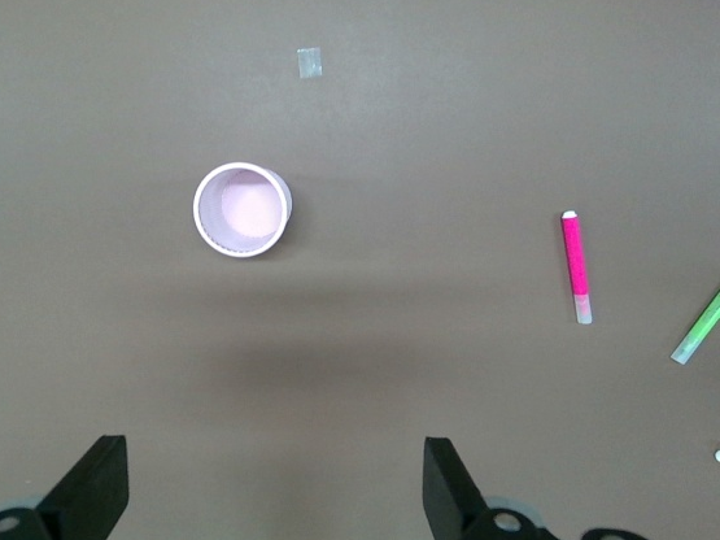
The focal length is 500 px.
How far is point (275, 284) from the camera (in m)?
0.588
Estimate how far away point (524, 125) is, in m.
0.544
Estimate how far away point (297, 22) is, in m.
0.534
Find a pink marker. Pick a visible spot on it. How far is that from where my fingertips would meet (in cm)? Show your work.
Where the fingertips would meet: pixel (277, 449), depth ≈ 16.4 cm
Pink marker: pixel (571, 226), depth ≈ 55.5 cm
Forward = object depth - fingertip depth = 55.5 - 16.4 = 39.1 cm
Right of the fingertips ≈ 30.2 cm
Down from the fingertips ≈ -9.8 cm
Distance = sqrt(forward^2 + right^2 + down^2) = sqrt(39.1^2 + 30.2^2 + (-9.8)^2) = 50.4 cm
